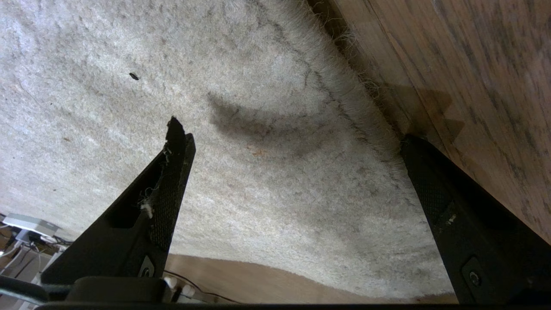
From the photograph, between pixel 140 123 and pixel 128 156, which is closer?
pixel 140 123

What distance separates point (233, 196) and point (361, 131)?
0.388 ft

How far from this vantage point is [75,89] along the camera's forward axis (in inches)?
6.21

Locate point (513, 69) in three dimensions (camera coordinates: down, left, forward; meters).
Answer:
(-0.030, -0.078, 0.091)

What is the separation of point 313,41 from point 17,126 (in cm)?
25.8

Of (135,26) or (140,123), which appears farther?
(140,123)

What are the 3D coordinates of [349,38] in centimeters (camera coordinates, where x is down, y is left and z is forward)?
(-4.3, -2.6, 9.9)

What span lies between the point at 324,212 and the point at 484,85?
0.352 ft

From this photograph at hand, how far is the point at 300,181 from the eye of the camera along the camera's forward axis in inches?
6.13

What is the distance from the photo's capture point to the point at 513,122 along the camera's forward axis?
10.2 centimetres

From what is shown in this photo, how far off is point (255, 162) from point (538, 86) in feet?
0.394

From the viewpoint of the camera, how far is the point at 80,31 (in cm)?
12.2

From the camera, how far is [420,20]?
88 mm

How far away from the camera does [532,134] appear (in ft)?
0.339

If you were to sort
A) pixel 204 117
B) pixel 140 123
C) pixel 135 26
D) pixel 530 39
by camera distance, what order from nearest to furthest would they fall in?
1. pixel 530 39
2. pixel 135 26
3. pixel 204 117
4. pixel 140 123

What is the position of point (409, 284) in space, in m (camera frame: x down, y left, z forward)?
(0.097, -0.104, 0.216)

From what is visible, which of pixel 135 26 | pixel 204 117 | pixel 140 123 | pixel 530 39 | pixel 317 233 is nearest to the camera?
pixel 530 39

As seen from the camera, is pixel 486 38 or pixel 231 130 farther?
pixel 231 130

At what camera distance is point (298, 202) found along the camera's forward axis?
177mm

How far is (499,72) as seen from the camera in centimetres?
9.3

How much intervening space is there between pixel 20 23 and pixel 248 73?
0.112 meters

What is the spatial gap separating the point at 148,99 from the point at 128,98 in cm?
1.4

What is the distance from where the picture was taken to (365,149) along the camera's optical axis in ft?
0.403
